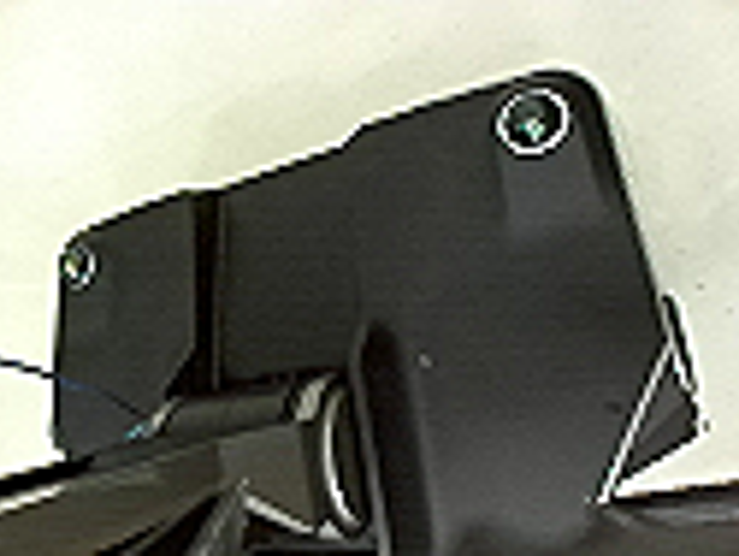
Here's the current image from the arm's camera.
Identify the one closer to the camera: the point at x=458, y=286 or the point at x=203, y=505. the point at x=203, y=505
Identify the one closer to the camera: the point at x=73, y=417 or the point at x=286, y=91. the point at x=73, y=417
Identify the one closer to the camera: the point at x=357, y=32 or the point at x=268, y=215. the point at x=268, y=215
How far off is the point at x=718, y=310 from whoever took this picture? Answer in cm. 63.1cm
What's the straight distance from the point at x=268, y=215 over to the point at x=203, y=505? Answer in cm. 37.9cm
